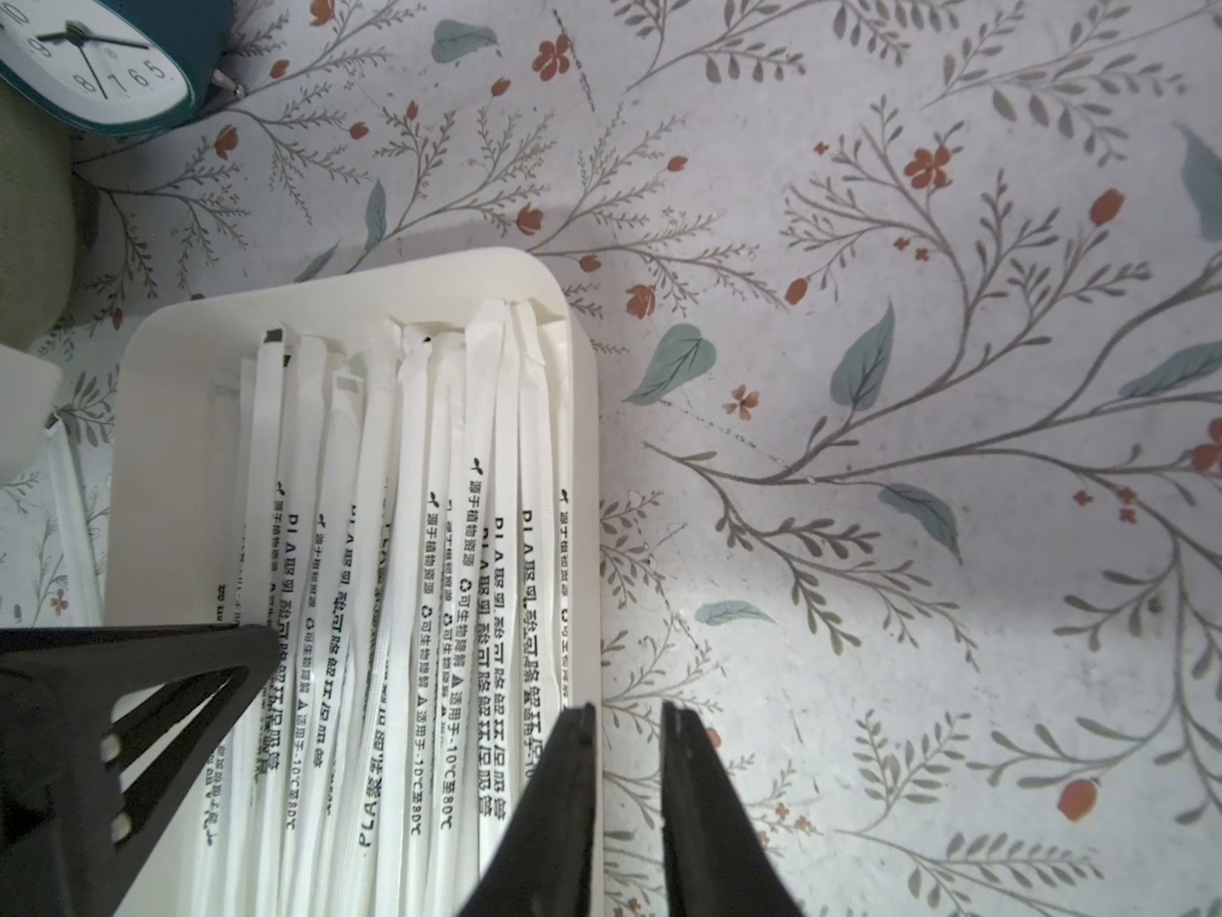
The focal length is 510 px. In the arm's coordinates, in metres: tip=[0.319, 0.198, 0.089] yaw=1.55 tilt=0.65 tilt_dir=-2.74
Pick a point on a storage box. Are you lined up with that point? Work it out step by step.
Storage box: at (192, 341)
Going straight down, the gripper lands at: (699, 646)
Error right in the picture ≈ -0.200 m
Error up in the picture ≈ 0.105 m
Picture right, in the arm's axes = (cos(yaw), sin(yaw)) = (cos(1.55), sin(1.55)) = (0.021, 1.000)
Picture up, in the arm's axes = (-sin(yaw), cos(yaw)) = (-1.000, 0.021)
Move = error right × picture right + error up × picture up = -0.200 × (0.021, 1.000) + 0.105 × (-1.000, 0.021) = (-0.109, -0.198) m
Goal = tip + move = (0.319, 0.198) + (-0.109, -0.198) = (0.210, 0.000) m
Distance to move = √((-0.109)² + (-0.198)²) = 0.226 m
Lined up (within 0.02 m)? 0.226 ≥ 0.02, so no
